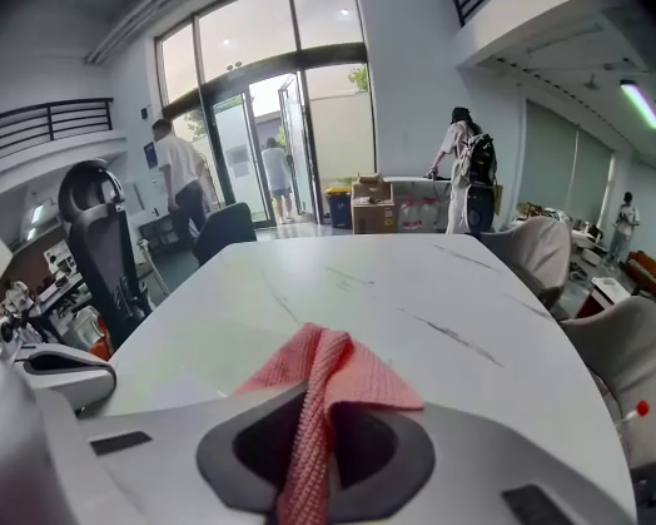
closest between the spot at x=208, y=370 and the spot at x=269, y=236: the spot at x=208, y=370
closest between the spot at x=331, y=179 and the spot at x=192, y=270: the spot at x=192, y=270
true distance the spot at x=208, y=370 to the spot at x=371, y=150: 3.20 meters
